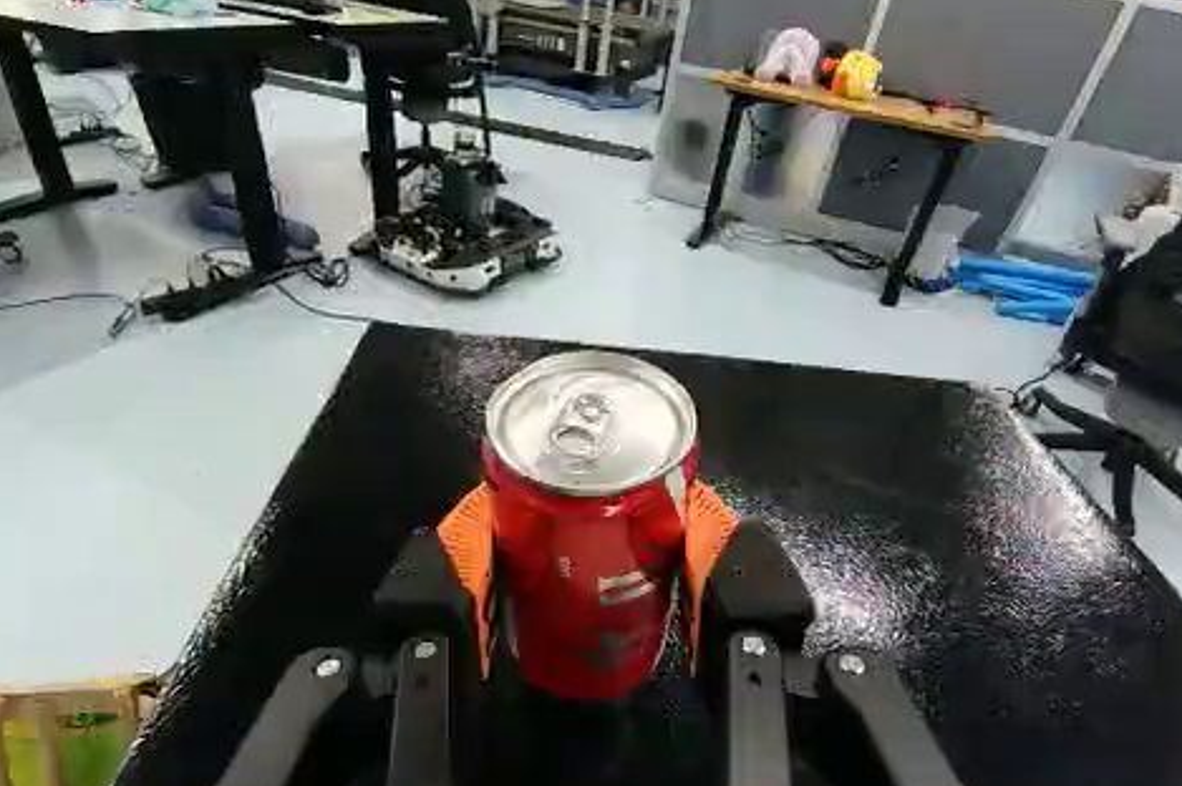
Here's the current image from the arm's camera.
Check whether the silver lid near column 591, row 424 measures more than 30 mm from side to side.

yes

